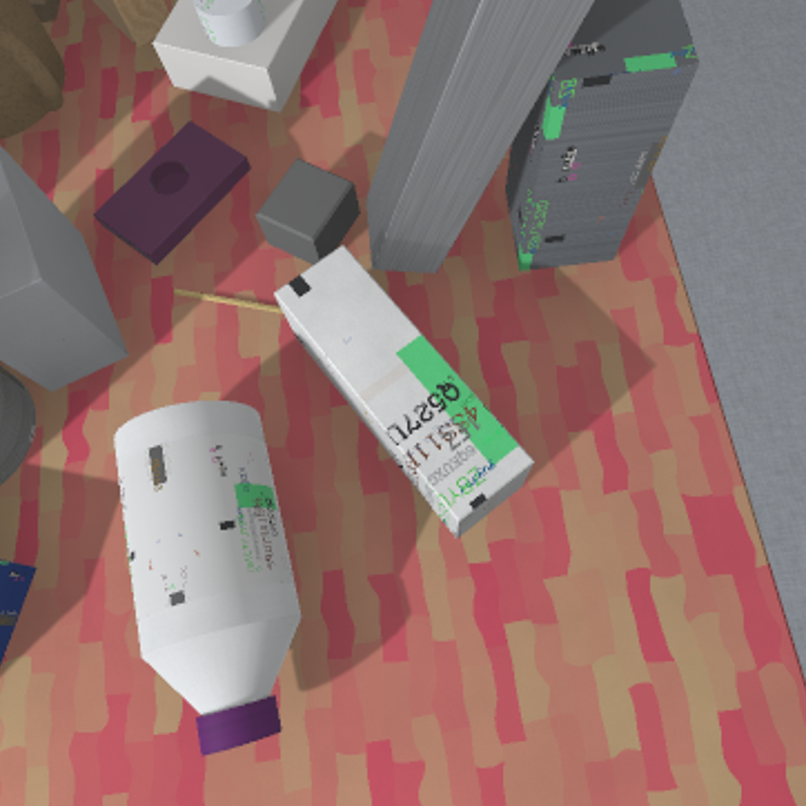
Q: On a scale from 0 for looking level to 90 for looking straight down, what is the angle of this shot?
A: around 70°
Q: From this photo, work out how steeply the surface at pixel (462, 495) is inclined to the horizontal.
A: around 0°
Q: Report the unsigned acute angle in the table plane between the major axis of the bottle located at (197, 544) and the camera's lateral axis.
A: around 75°
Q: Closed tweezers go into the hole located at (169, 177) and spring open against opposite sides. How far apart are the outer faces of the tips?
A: around 0.022m
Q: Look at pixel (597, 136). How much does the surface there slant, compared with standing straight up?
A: around 0°
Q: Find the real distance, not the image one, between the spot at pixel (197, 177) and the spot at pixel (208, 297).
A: around 0.071m
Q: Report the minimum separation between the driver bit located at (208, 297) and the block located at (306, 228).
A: around 0.027m
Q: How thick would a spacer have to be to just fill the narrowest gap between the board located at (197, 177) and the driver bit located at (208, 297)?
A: around 0.020m
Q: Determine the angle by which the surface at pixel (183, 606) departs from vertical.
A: around 84°
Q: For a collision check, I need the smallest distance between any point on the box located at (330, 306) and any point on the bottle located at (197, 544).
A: around 0.037m
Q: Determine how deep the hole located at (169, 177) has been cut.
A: around 0.009m
